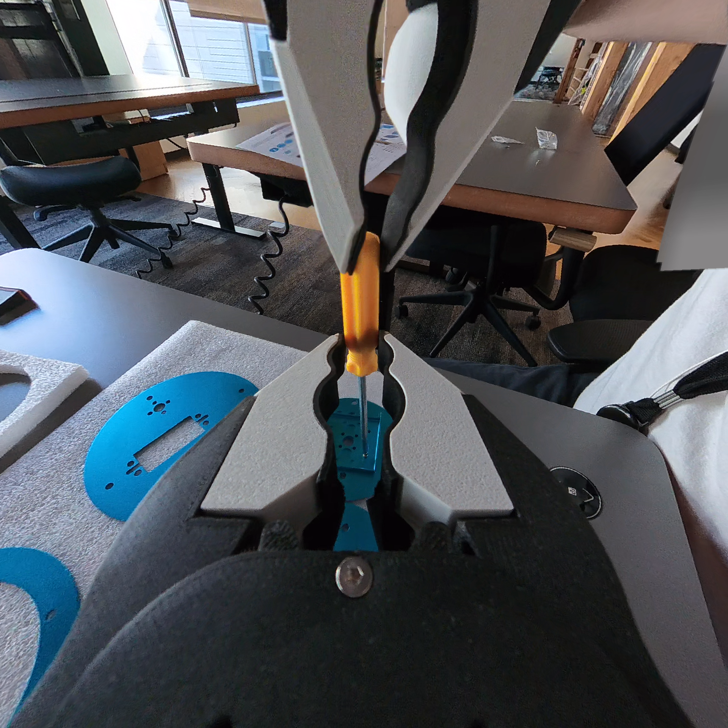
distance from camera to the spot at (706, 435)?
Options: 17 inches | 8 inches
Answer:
8 inches
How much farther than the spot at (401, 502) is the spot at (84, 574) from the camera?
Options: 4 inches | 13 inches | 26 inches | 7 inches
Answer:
4 inches
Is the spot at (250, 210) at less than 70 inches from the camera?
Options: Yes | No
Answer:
No
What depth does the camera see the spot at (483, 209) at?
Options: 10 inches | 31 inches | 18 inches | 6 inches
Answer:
18 inches
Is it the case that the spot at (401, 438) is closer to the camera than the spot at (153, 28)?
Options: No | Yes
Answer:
Yes
